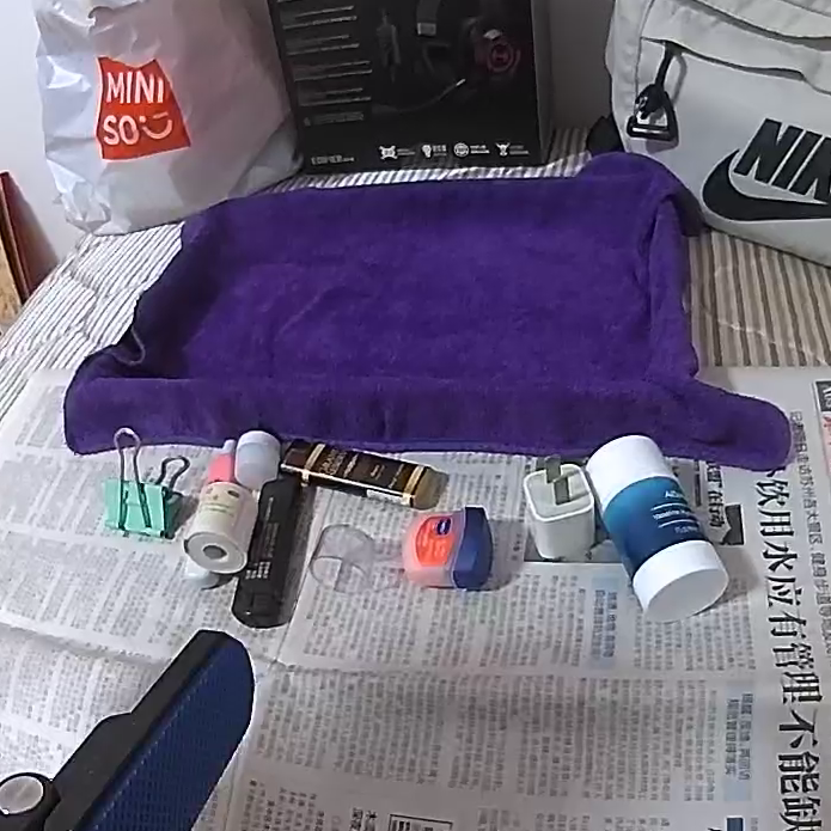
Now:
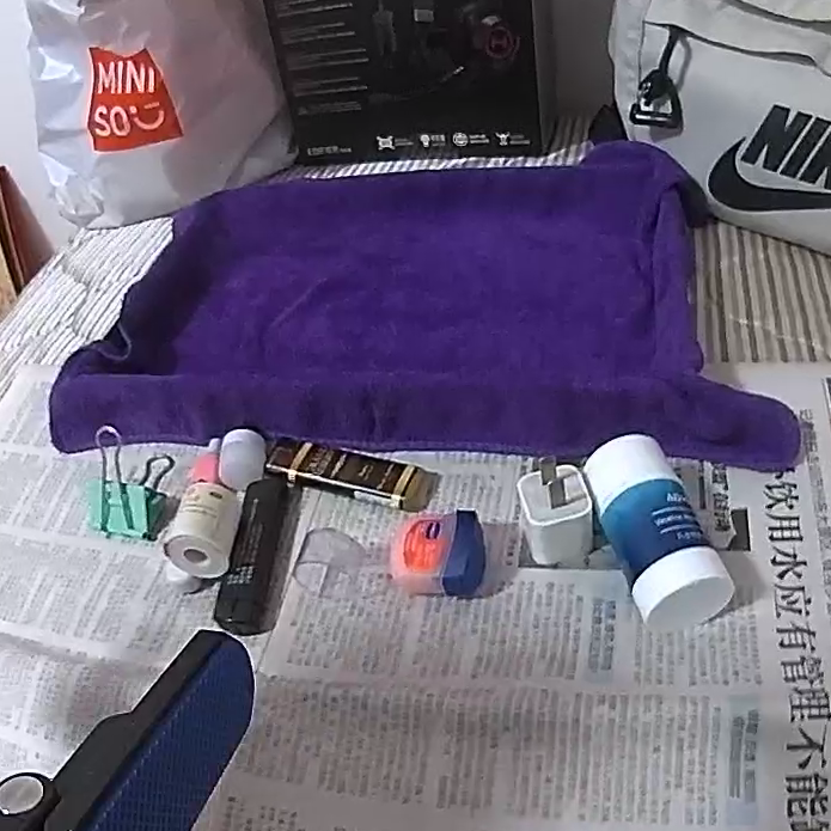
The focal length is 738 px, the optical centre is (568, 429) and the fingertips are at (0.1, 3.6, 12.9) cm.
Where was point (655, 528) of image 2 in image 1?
[654, 523]
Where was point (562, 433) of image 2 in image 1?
[562, 435]
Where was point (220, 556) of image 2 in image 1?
[239, 552]
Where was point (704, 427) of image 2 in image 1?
[698, 429]
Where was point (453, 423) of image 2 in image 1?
[457, 426]
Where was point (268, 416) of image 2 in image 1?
[280, 419]
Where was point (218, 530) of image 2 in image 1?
[236, 527]
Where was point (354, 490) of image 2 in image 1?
[366, 489]
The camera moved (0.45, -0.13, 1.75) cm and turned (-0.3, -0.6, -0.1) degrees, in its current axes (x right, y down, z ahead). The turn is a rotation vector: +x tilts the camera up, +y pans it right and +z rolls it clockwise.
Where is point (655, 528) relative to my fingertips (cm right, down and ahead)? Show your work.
Same point in image 1: (654, 523)
Lens distortion: small
With the camera's turn undone = (654, 523) rotated by (0.3, 0.6, 0.1) degrees = (662, 519)
Disparity in y = 519 - 528 = -9 px, too small to triangulate
Depth by eye: about 26.8 cm
Right of the camera = (x - centre x) * depth / focal length = (655 - 568) * 26.8 / 738 = 3.2 cm
Down from the camera = (y - centre y) * depth / focal length = (528 - 429) * 26.8 / 738 = 3.6 cm
From the fingertips = (right, down, depth) - fingertips = (3.2, 3.6, 26.8) - (0.1, 3.6, 12.9) = (3.1, 0.0, 13.9) cm
Between the fingers? no
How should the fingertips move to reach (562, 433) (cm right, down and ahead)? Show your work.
Same point in image 1: (562, 435)
Lens distortion: small
With the camera's turn undone = (562, 435) rotated by (0.3, 0.6, 0.1) degrees = (570, 431)
Disparity in x = 570 - 562 = 8 px, too small to triangulate
Depth by eye: about 33.1 cm
Right of the camera = (x - centre x) * depth / focal length = (562 - 568) * 33.1 / 738 = -0.3 cm
Down from the camera = (y - centre y) * depth / focal length = (433 - 429) * 33.1 / 738 = 0.2 cm
From the fingertips = (right, down, depth) - fingertips = (-0.3, 0.2, 33.1) - (0.1, 3.6, 12.9) = (-0.4, -3.4, 20.2) cm
Between the fingers? no
